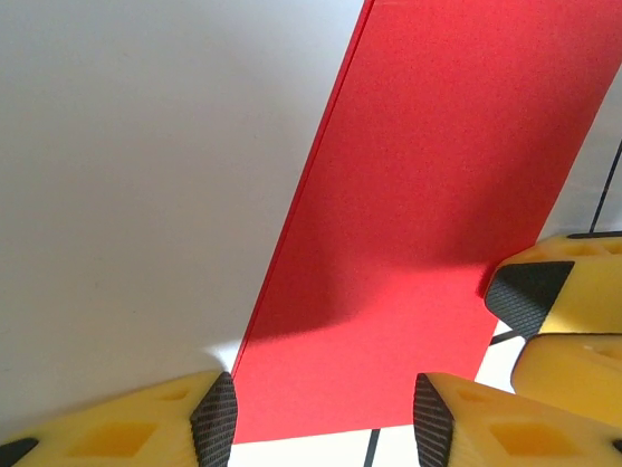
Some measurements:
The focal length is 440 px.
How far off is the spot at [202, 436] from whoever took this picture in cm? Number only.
7.8
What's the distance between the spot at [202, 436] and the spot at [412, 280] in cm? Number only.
6.5
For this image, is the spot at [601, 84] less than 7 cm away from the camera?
no
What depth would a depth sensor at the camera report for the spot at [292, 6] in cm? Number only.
7.4
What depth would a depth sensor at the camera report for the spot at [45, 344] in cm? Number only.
7.0
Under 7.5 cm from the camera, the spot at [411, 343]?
no
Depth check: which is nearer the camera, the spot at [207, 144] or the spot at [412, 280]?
spot at [207, 144]
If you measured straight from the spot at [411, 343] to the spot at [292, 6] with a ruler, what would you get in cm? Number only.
9.3
